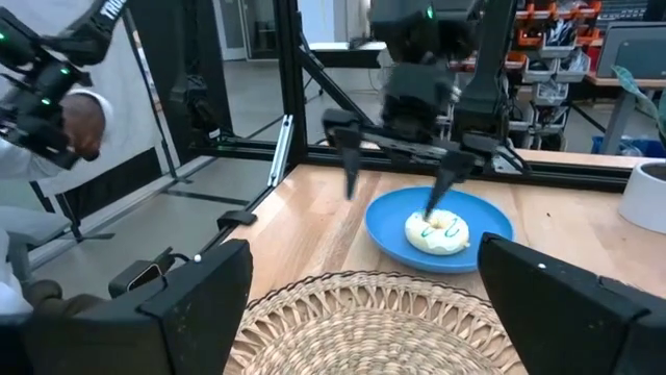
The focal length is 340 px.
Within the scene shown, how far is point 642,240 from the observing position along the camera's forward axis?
1.474ft

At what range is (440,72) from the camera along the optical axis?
11.73 inches

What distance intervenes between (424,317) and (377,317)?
0.048 metres

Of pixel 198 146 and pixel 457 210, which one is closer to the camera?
pixel 457 210

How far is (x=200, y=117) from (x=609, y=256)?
0.765 metres

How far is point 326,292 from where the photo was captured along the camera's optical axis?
383mm

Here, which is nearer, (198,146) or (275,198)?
(275,198)

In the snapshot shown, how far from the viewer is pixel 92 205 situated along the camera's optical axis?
2220mm

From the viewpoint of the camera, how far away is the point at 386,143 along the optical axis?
35.7cm

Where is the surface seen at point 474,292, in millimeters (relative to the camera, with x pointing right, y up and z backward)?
(157, -116, -378)

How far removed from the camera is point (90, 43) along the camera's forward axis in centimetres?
44.6

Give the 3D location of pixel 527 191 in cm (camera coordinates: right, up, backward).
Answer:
(33.3, -0.3, -58.0)

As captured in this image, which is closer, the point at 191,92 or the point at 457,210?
the point at 457,210

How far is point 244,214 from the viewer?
537mm

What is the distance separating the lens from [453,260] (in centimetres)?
41.0

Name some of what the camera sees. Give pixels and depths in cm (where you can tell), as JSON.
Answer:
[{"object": "person", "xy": [72, 124]}, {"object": "white-iced donut", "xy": [439, 231], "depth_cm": 42.2}]

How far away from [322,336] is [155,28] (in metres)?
2.857

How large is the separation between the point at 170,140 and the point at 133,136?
1.134 ft
